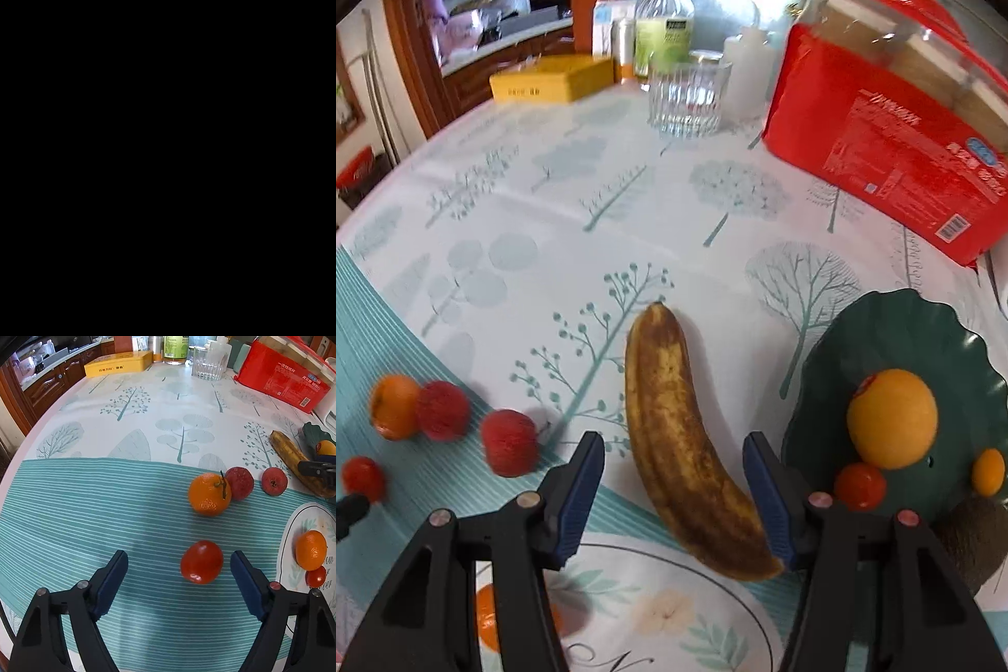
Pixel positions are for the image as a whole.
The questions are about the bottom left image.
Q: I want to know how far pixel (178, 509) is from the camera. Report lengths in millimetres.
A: Around 155 mm.
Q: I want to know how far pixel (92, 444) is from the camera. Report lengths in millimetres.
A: Around 190 mm.
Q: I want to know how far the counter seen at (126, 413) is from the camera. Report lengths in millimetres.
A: Around 217 mm.
